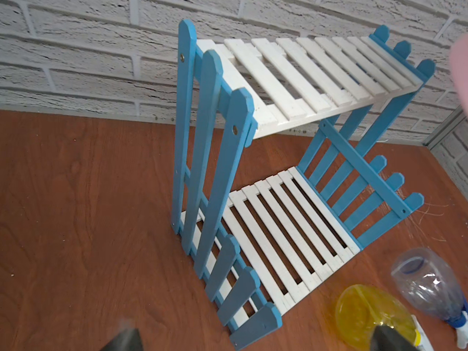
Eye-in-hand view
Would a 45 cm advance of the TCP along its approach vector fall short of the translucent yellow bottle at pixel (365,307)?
no
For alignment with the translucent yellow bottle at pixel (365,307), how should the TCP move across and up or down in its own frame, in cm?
15.2 to the right, 20.2 down
